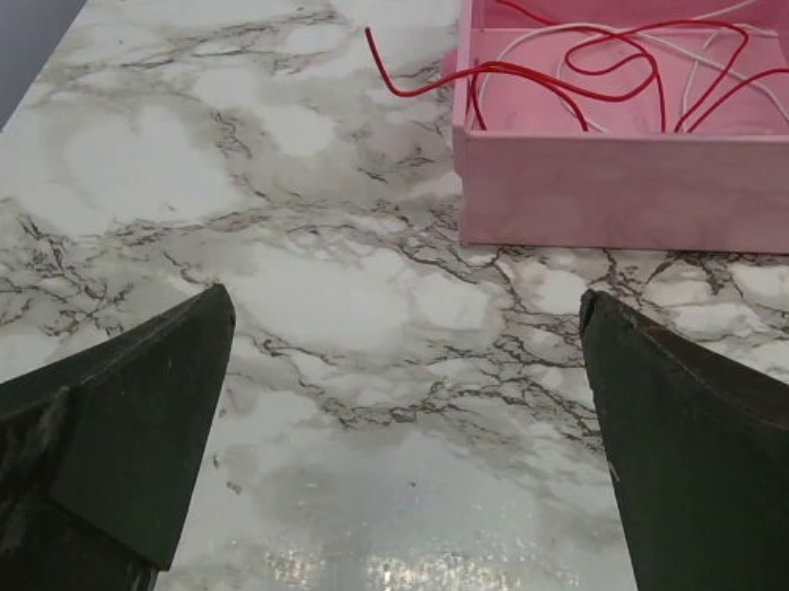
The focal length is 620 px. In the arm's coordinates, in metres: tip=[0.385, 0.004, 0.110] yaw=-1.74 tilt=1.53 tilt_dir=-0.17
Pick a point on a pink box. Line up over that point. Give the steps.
Pink box: at (662, 184)
Going straight down, the gripper lands at: (424, 438)
Gap right in the image ≈ 0.089 m
Gap up in the image ≈ 0.073 m
Image right, in the arm's axes = (cos(yaw), sin(yaw)) = (cos(-1.74), sin(-1.74)) = (-0.168, -0.986)
Image up, in the arm's axes = (-sin(yaw), cos(yaw)) = (0.986, -0.168)
Move = gap right × image right + gap up × image up = 0.089 × (-0.168, -0.986) + 0.073 × (0.986, -0.168) = (0.057, -0.100) m
New position = tip + move = (0.385, 0.004) + (0.057, -0.100) = (0.442, -0.096) m
Distance to move = √(0.057² + (-0.100)²) = 0.115 m
Already lined up (within 0.02 m)? 0.115 ≥ 0.02, so no
